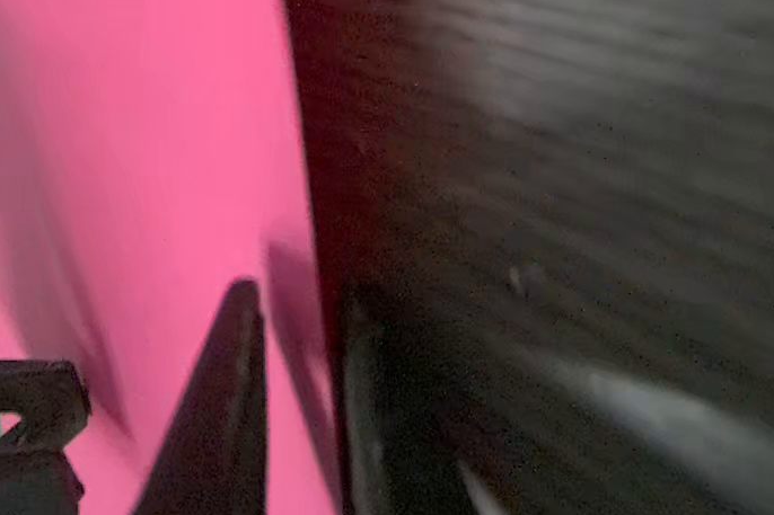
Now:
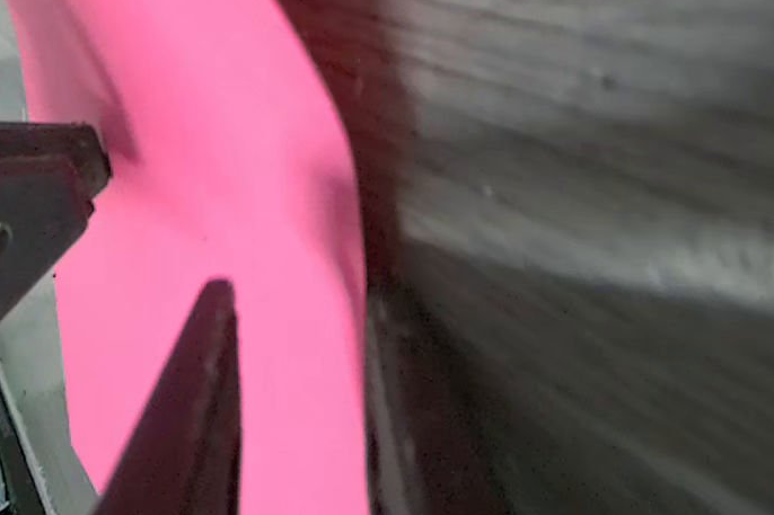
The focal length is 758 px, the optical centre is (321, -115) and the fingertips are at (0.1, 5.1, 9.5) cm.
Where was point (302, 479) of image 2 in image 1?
out of view
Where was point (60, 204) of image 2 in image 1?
[53, 503]
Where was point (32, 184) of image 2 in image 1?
[24, 485]
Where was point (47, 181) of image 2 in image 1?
[40, 481]
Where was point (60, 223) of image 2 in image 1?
out of view
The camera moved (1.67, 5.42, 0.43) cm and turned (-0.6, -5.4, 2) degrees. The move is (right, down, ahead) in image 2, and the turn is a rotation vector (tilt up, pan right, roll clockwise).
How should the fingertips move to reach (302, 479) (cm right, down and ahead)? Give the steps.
Match in image 1: out of view, so can't triangulate
Depth ≈ 11.9 cm
Right of the camera ≈ -0.3 cm
Down from the camera ≈ 8.7 cm
Offset = (right, down, depth) − fingertips = (-0.3, 8.7, 11.9) − (0.1, 5.1, 9.5) = (-0.4, 3.6, 2.4) cm
Would the fingertips close on that exact spot? no
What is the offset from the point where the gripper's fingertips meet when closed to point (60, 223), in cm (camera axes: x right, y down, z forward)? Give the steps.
Match in image 1: out of view, so can't triangulate
Depth ≈ 15.7 cm
Right of the camera ≈ -5.4 cm
Down from the camera ≈ 6.5 cm
Offset = (right, down, depth) − fingertips = (-5.4, 6.5, 15.7) − (0.1, 5.1, 9.5) = (-5.5, 1.4, 6.2) cm
Would the fingertips close on that exact spot? no
